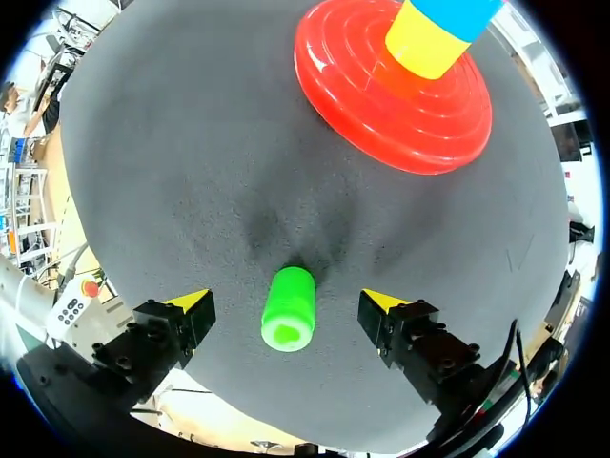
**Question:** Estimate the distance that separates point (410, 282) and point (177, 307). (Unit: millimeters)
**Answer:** 143 mm

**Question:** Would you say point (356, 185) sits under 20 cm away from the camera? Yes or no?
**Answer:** Yes

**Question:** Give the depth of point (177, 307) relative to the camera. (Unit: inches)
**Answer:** 3.0 in

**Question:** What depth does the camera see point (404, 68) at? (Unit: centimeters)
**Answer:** 8.5 cm

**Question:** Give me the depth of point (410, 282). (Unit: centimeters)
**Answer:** 12.1 cm

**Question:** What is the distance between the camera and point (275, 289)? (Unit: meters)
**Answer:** 0.103 m

